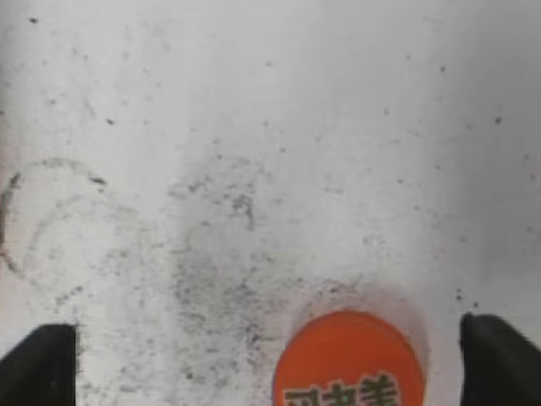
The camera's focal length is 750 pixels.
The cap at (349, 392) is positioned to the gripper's right.
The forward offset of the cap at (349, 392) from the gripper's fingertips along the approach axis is 1.3 centimeters.
